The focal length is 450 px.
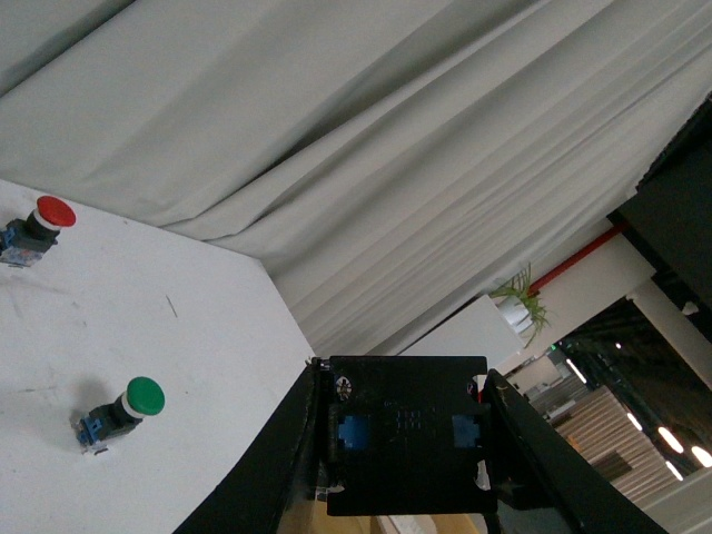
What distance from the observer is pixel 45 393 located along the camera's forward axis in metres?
0.39

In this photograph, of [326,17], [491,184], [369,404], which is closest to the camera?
[369,404]

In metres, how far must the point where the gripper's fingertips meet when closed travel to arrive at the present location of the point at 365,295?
1.23

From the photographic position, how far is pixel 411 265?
1321 mm

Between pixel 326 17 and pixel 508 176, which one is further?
pixel 508 176

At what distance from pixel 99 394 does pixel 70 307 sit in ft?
0.35

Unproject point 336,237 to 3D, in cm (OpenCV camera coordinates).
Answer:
(-4.7, -8.4, 103.2)

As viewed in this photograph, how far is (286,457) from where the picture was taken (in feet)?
0.23

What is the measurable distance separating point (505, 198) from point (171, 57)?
102.3 centimetres

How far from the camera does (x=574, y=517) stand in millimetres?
61

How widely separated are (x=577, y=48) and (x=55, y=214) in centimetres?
93.0

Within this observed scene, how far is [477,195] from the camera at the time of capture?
3.837ft

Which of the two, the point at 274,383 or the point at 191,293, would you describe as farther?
the point at 274,383

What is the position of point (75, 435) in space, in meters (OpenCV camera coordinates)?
(-0.252, 0.144, 0.393)

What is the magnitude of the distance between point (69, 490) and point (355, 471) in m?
0.39

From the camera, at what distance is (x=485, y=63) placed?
734 millimetres

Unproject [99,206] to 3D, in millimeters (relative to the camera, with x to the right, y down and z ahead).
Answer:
(-358, -94, 612)

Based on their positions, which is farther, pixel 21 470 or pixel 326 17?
pixel 326 17

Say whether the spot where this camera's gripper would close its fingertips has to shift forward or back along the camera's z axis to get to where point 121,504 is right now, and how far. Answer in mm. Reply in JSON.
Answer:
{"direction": "forward", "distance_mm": 288}

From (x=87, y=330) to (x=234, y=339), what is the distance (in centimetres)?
27.4

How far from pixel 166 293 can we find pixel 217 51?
342mm

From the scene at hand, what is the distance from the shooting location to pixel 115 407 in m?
0.39

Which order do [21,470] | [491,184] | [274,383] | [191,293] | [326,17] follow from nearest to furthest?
[21,470] → [326,17] → [191,293] → [274,383] → [491,184]

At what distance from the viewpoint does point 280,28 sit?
1.639 feet

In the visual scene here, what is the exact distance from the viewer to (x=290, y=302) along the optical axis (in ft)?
3.68

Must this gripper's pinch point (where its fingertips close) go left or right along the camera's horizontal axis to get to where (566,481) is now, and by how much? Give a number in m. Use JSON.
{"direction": "right", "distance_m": 0.023}

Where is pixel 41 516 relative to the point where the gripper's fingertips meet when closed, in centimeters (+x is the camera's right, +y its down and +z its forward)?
(-24.6, 16.2, 23.0)
